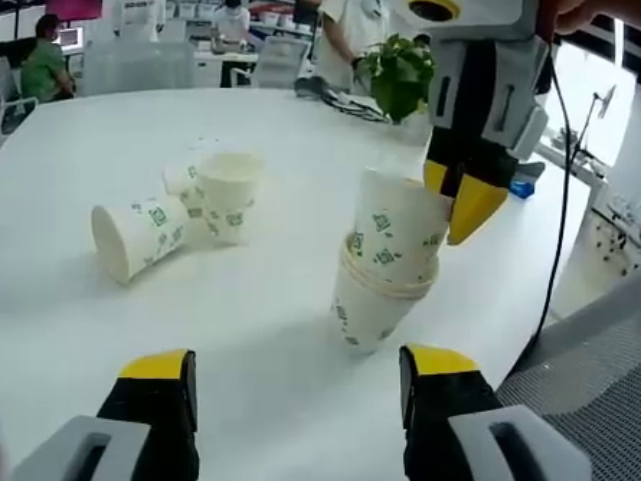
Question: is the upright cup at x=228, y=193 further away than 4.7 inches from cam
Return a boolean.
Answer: true

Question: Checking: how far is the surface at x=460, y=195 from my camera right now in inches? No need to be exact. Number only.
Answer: 7

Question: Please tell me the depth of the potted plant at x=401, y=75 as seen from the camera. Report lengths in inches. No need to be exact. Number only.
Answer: 28

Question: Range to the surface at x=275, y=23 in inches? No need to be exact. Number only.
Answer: 156

